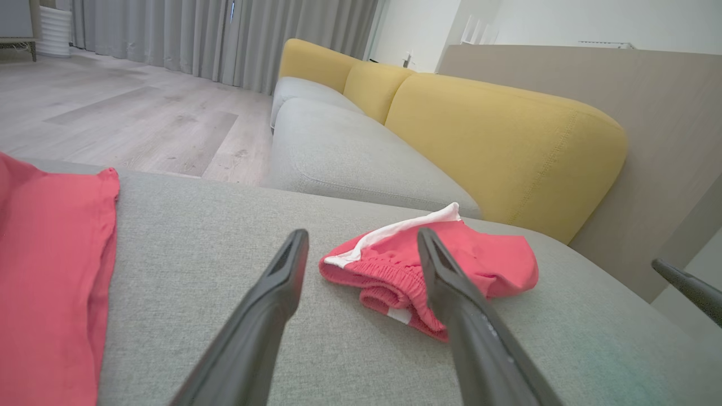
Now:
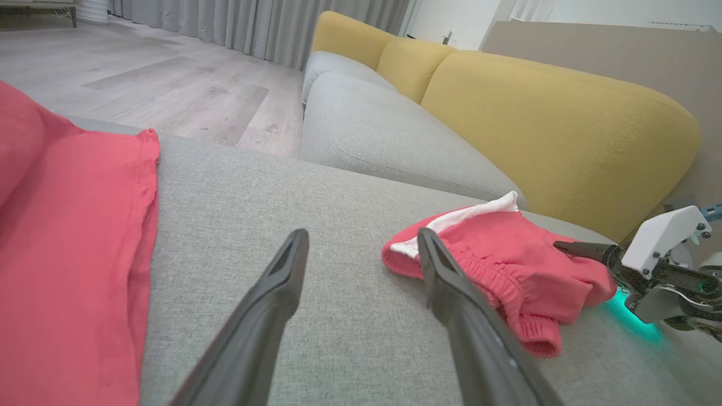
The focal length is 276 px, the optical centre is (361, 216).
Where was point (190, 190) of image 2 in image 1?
[147, 222]
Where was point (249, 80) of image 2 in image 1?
[217, 107]
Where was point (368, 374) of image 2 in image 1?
[298, 367]
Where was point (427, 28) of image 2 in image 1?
[388, 52]
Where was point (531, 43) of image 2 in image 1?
[480, 64]
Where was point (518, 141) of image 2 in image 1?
[471, 155]
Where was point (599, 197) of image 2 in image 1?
[543, 201]
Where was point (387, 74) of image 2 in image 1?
[353, 96]
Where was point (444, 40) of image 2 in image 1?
[404, 63]
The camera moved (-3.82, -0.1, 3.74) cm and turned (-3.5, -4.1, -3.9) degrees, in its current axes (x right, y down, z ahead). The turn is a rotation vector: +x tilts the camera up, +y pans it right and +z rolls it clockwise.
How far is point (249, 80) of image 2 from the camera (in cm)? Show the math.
Same point in image 1: (217, 107)
Lens distortion: small
Corrected for the turn = (217, 107) rotated by (3.5, 4.1, 3.9) degrees = (246, 82)
Parallax in x = 246 - 249 = -3 px, too small to triangulate
Depth: about 208.4 cm
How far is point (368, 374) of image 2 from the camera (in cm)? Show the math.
Same point in image 1: (298, 367)
Lens distortion: small
Corrected for the turn = (298, 367) rotated by (3.5, 4.1, 3.9) degrees = (311, 340)
Parallax in x = 311 - 368 = -57 px
Pixels from centre = 311 - 361 = -50 px
Depth = (focal length * move right - pixels from centre * move ahead) / parallax = (276 * (-3.82) - (-50) * 3.74) / (-57) = (-1054.32 - (-187)) / (-57) = -867.32 / (-57) = 15.2 cm
